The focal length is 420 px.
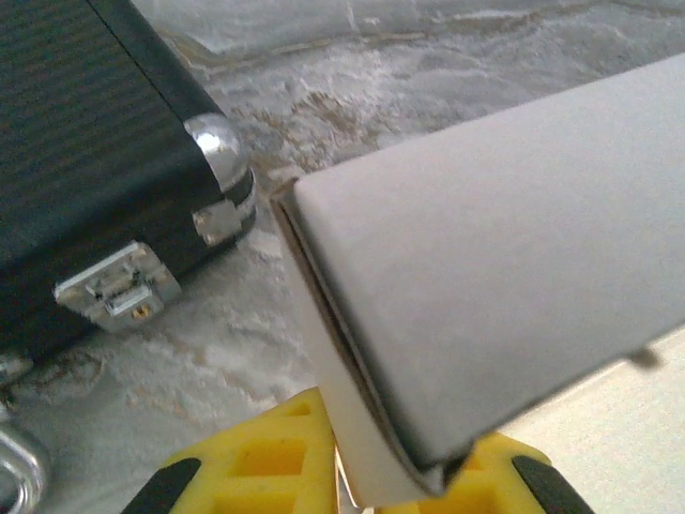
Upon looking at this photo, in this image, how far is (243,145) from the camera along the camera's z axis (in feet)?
0.405

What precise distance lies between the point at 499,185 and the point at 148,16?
0.774 feet

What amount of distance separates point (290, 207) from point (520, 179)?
1.37 inches

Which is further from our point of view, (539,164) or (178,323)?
(178,323)

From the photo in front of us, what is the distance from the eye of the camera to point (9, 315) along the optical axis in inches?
4.16

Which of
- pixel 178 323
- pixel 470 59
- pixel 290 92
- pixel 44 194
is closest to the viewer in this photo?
pixel 44 194

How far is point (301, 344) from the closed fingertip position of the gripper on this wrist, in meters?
0.070

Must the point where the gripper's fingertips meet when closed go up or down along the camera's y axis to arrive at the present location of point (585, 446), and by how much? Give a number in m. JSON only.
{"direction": "down", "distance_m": 0.038}

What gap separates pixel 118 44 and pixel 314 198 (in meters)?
0.105

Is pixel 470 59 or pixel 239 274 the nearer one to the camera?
pixel 239 274

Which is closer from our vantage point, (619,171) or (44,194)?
(619,171)

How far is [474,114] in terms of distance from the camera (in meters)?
0.215

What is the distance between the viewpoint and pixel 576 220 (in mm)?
59

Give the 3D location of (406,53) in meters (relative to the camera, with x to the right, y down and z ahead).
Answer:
(0.032, -0.112, 0.229)

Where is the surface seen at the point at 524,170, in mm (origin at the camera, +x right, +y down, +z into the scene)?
(27, -13, 64)

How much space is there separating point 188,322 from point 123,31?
0.099 metres

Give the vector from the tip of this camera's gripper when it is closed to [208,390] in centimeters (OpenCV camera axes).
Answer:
(-5.1, 1.3, 5.7)

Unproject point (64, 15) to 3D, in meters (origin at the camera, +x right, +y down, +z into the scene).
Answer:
(-0.086, -0.073, 0.126)

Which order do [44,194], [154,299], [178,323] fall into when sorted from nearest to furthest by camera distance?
[44,194] < [154,299] < [178,323]

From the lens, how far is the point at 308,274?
2.31 inches

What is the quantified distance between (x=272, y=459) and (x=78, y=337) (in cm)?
10.0

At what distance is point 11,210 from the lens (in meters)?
0.101

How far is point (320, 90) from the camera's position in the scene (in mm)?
212

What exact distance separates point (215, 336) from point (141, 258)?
0.049 meters

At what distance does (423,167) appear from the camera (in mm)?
65

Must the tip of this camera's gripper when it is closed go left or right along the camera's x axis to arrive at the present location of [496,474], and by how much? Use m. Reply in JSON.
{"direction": "right", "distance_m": 0.019}

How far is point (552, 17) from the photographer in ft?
0.835
